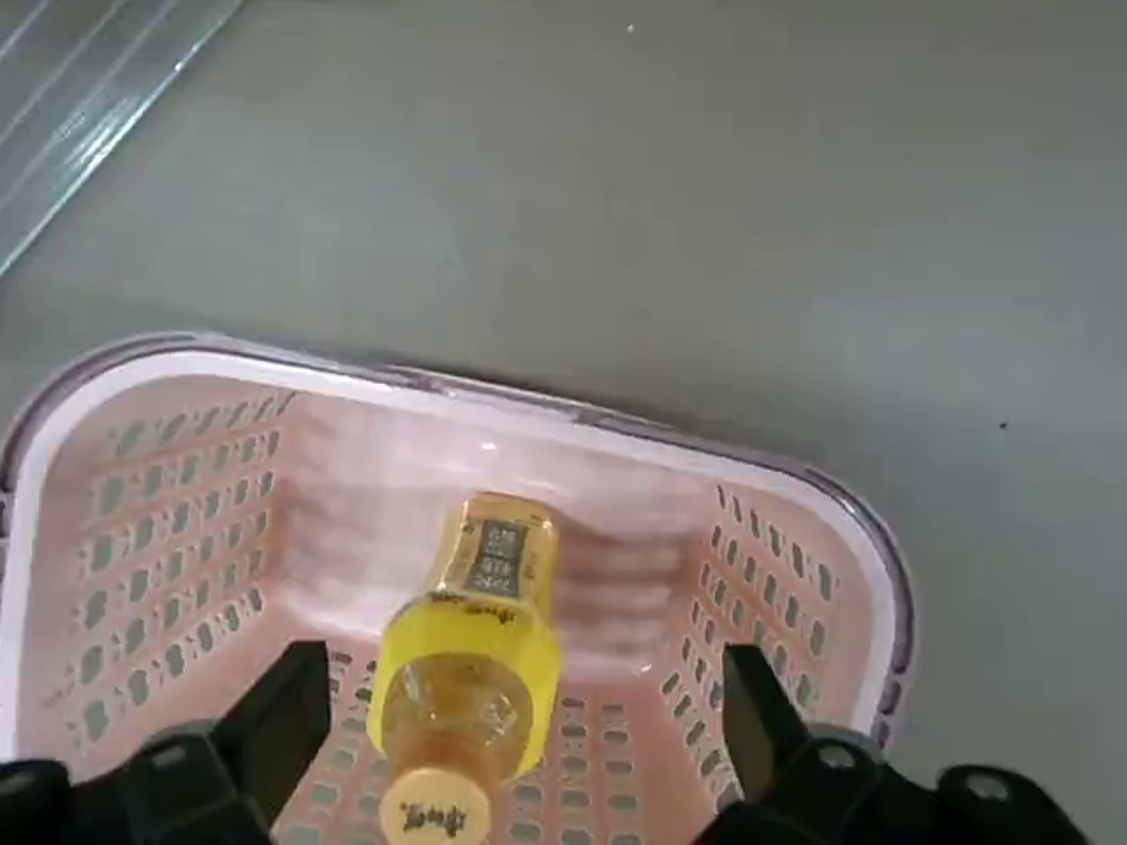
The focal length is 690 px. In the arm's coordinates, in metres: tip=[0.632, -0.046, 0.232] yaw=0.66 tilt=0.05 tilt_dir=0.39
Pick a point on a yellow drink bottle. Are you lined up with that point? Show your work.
Yellow drink bottle: pixel (462, 659)
Spot straight below the gripper: (538, 465)
Error right in the image: about -0.022 m
Error up in the image: about -0.028 m
Image right, in the arm's axes = (cos(yaw), sin(yaw)) = (cos(0.66), sin(0.66)) = (0.790, 0.613)
Image up, in the arm's axes = (-sin(yaw), cos(yaw)) = (-0.613, 0.790)
Move = error right * image right + error up * image up = -0.022 * (0.790, 0.613) + (-0.028) * (-0.613, 0.790) = (0.000, -0.036) m
New position = tip + move = (0.632, -0.046) + (0.000, -0.036) = (0.632, -0.082) m
Length of the move = sqrt(0.000^2 + (-0.036)^2) = 0.036 m
Lined up (within 0.02 m)? 0.036 >= 0.02, so no
